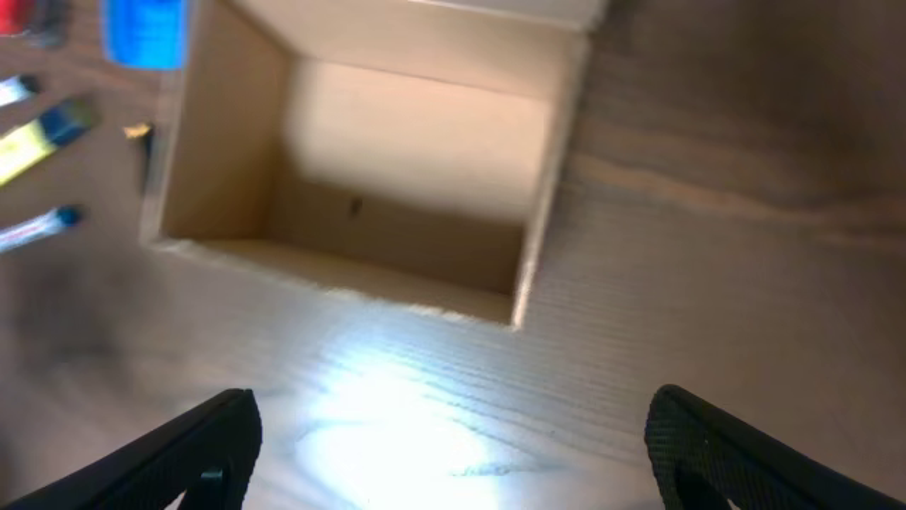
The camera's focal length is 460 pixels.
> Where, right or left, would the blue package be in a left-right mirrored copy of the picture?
right
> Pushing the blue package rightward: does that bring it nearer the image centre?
yes
